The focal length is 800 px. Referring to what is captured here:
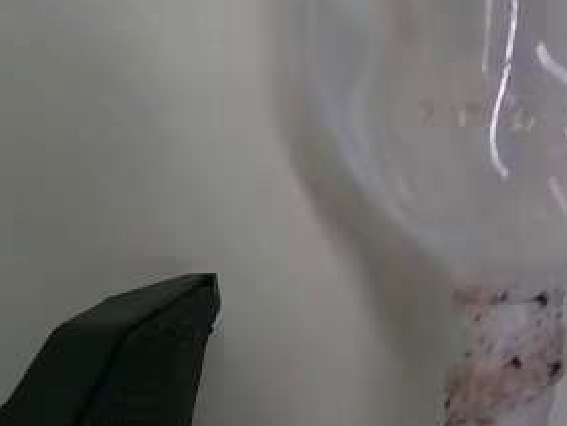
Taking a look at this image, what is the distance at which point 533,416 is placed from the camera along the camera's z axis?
0.326 feet

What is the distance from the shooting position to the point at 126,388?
2.91 inches

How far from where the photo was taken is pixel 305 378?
11.8 cm

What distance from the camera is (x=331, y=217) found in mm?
122

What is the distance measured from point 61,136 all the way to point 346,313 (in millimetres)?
49

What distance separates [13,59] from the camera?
0.10m

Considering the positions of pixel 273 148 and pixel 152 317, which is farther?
pixel 273 148

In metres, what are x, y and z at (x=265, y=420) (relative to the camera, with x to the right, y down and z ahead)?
(-0.002, 0.029, 0.113)

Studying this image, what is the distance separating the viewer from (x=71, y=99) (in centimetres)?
10.2

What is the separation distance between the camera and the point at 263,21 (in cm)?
11.7

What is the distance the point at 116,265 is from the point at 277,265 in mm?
24

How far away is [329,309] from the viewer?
0.12 m

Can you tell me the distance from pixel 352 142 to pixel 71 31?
0.136 feet

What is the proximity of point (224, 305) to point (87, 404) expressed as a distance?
0.145ft

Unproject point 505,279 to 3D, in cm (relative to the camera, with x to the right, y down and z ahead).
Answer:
(2.8, 0.8, 9.8)

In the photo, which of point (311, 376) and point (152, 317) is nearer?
point (152, 317)

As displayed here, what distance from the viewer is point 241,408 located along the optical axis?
4.37 inches

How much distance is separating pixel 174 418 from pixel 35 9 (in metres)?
0.05

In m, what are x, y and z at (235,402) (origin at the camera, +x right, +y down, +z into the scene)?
(-0.006, 0.026, 0.110)

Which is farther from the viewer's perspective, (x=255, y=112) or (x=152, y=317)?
(x=255, y=112)
